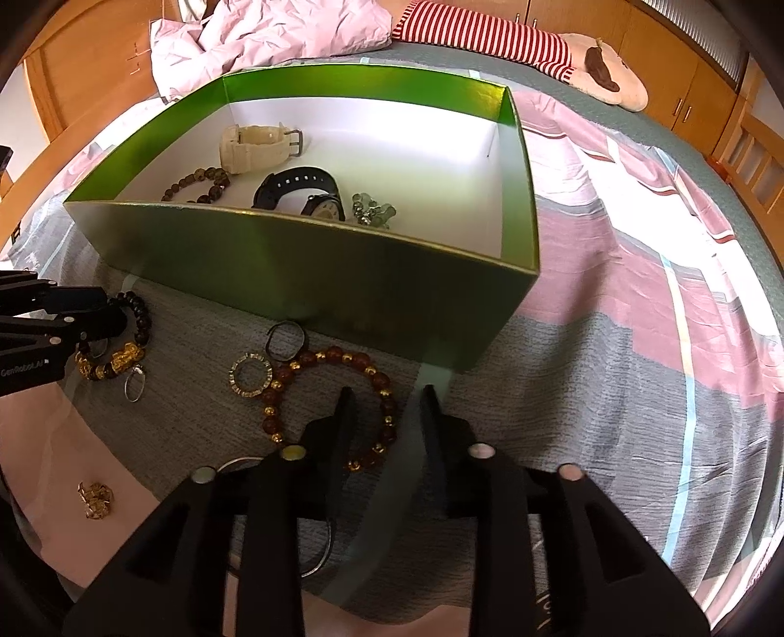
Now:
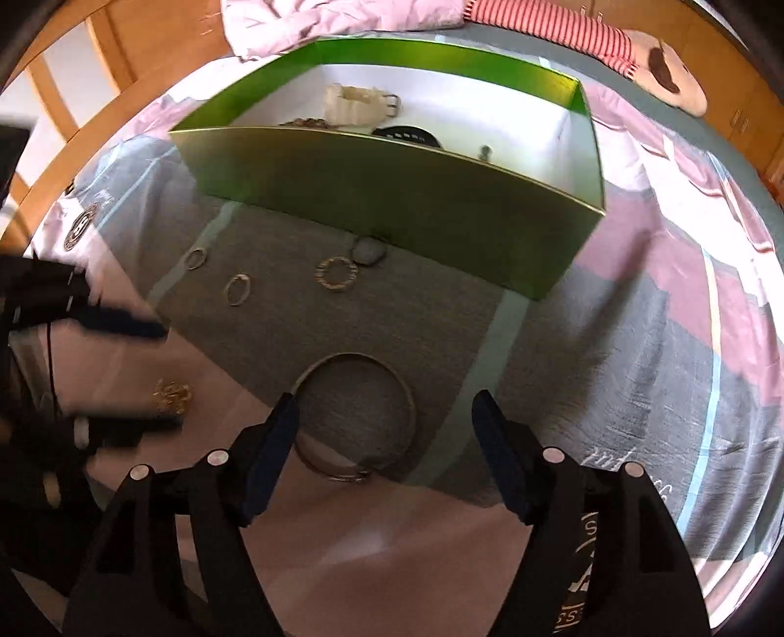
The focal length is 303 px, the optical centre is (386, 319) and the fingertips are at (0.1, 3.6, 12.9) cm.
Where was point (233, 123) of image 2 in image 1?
[133, 181]
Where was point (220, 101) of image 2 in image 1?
[119, 156]
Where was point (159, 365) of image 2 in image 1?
[80, 466]
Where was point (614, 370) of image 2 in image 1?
[568, 440]
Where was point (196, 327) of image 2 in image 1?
[108, 427]
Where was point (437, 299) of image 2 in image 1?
[359, 395]
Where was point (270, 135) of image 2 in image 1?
[152, 213]
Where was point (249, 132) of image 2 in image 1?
[128, 209]
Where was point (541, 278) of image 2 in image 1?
[468, 347]
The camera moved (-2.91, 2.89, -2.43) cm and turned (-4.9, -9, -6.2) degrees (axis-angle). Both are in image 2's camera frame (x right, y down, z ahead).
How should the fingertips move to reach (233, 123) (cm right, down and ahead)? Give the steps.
Same point in image 1: (133, 181)
Lens distortion: too large to triangulate
Depth ≈ 20.2 cm
Right of the camera ≈ -13.6 cm
Down from the camera ≈ -17.4 cm
Offset = (right, down, depth) - fingertips = (-13.6, -17.4, 20.2) - (0.1, 3.6, 12.9) = (-13.7, -21.0, 7.3) cm
Between the fingers? no
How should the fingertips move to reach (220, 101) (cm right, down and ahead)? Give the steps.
Same point in image 1: (119, 156)
Lens distortion: too large to triangulate
Depth ≈ 17.4 cm
Right of the camera ≈ -13.9 cm
Down from the camera ≈ -18.2 cm
Offset = (right, down, depth) - fingertips = (-13.9, -18.2, 17.4) - (0.1, 3.6, 12.9) = (-14.0, -21.8, 4.5) cm
Between the fingers? no
